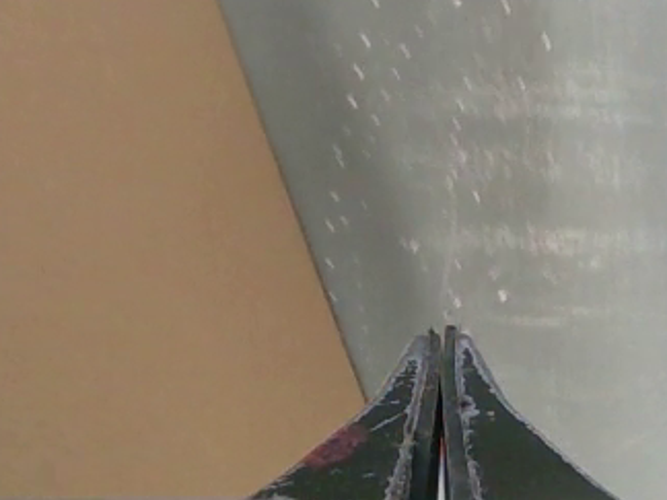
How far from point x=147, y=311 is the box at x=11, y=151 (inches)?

Approx. 2.3 in.

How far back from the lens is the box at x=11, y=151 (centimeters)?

Approx. 21.1 cm.

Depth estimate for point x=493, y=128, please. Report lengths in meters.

Approx. 0.293 m.

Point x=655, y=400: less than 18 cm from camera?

Nope.

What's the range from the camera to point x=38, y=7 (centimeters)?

Approx. 23.3 cm.

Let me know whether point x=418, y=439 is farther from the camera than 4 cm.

Yep.

